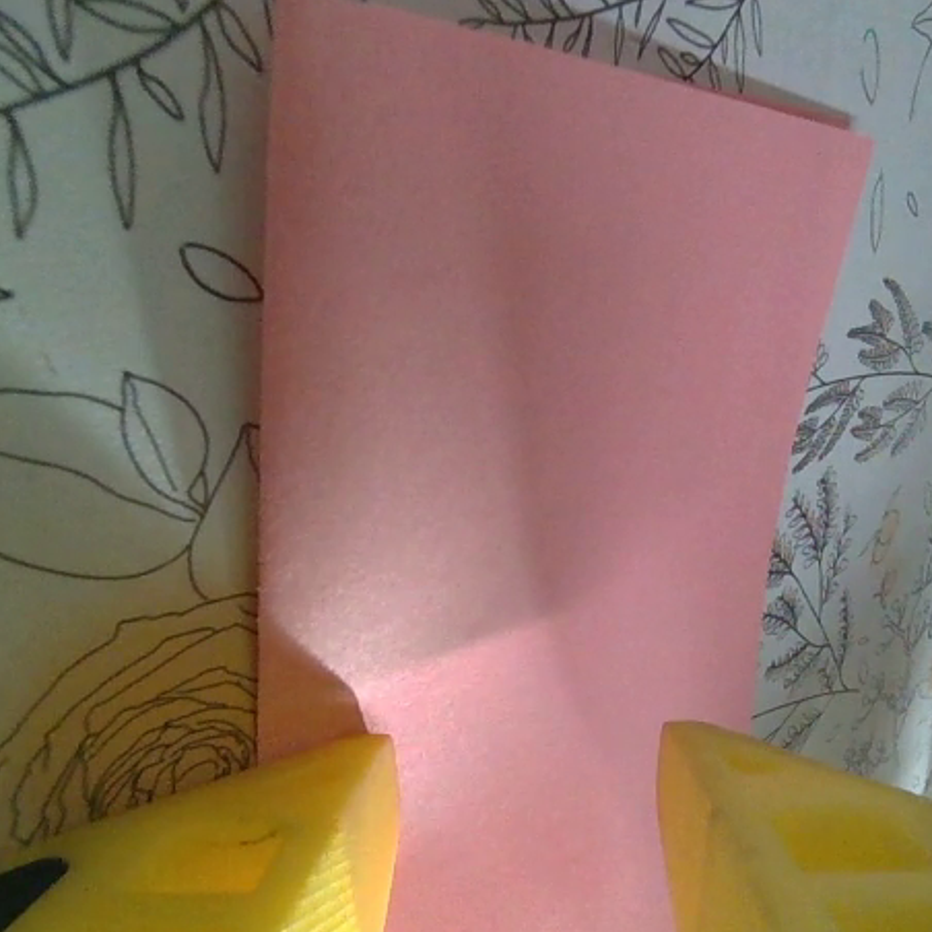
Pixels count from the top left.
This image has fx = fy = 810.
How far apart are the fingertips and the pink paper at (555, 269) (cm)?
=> 5.7
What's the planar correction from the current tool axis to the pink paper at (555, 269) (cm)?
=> right: 0.3 and up: 5.4
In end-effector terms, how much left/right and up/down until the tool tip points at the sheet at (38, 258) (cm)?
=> left: 3.4 and up: 6.1
